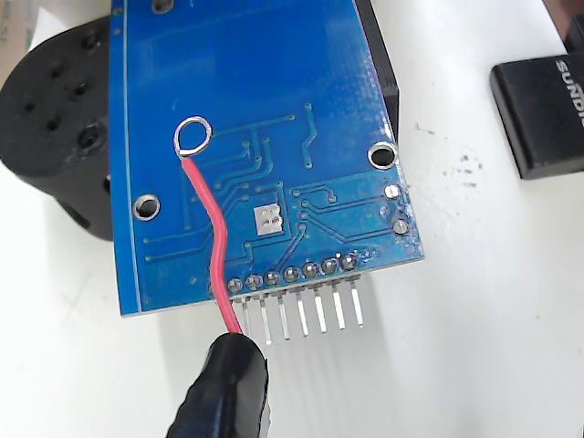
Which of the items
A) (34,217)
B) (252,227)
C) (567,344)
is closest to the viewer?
(252,227)

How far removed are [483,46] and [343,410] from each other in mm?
174

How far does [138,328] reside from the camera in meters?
0.25

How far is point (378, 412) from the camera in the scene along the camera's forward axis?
0.23 metres

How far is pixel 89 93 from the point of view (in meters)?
0.21

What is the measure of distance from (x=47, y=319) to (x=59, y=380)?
29 millimetres

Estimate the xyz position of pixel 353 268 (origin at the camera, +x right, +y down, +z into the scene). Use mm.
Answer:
(12, 12, 163)

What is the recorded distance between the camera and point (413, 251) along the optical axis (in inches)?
6.44

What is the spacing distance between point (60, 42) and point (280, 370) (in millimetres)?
155

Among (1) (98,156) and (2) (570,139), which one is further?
(2) (570,139)

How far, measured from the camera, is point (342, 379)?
23.3 cm

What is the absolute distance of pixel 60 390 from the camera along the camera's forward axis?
24.6 cm

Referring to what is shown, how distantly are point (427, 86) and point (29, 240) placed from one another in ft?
0.65

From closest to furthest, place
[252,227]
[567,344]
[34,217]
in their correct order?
[252,227] < [567,344] < [34,217]

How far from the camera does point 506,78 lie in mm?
252

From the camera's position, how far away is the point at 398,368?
0.758ft

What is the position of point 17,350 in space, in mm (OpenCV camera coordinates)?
(-134, 60, 255)

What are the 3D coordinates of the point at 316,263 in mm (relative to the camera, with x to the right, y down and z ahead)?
(2, 11, 166)

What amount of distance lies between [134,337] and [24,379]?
62 millimetres

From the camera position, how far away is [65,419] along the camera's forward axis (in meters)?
0.24

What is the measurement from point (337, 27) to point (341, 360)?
0.12 m

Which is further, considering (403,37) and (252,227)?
(403,37)

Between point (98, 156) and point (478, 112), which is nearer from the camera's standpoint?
point (98, 156)
